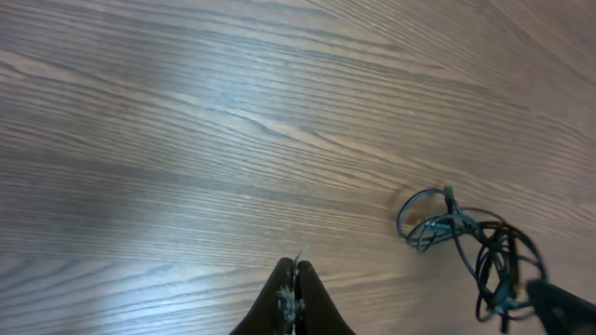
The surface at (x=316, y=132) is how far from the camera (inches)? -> Roughly 13.1 inches
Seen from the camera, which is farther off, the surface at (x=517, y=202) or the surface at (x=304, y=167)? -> The surface at (x=517, y=202)
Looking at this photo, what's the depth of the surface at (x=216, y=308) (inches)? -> Roughly 12.9 inches
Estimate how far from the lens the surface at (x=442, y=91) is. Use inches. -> Roughly 15.4 inches
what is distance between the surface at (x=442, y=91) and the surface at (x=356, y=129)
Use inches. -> Roughly 5.4 inches
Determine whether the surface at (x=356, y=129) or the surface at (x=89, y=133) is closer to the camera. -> The surface at (x=89, y=133)
